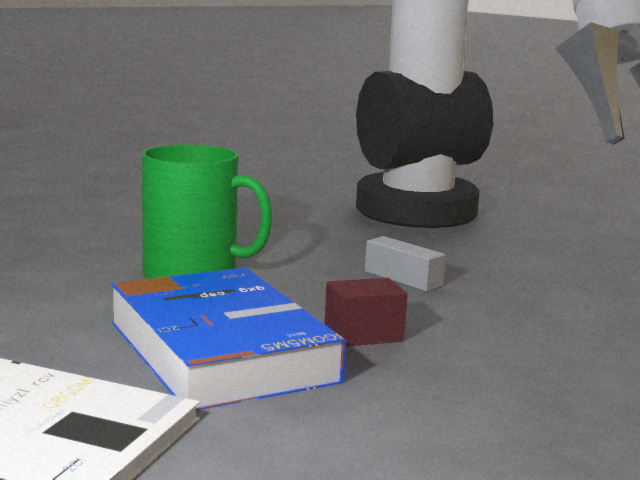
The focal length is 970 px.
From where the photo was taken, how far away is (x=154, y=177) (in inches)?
33.25

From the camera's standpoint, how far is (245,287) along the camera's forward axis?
0.769 meters

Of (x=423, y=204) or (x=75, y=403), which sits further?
(x=423, y=204)

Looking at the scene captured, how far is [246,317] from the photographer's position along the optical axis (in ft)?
2.316

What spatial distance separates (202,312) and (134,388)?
0.097 meters

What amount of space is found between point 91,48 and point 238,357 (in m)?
2.332

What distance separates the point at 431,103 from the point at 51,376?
571 mm

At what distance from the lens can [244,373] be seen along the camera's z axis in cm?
64.5

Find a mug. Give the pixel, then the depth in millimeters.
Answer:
(195, 210), 845 millimeters

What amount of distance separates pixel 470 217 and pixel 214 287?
0.434m

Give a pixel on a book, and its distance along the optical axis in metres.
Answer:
(226, 337), 0.668 metres

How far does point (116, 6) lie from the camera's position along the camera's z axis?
4720 millimetres

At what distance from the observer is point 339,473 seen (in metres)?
0.564

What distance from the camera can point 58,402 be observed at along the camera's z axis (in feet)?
1.994

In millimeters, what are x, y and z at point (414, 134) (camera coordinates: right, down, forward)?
(103, -115, 1061)

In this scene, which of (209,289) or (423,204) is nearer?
(209,289)

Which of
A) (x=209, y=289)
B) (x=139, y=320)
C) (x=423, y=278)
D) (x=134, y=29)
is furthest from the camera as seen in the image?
(x=134, y=29)

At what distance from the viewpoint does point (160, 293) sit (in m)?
0.747

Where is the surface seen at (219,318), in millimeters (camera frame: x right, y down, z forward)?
(-73, 57, 702)
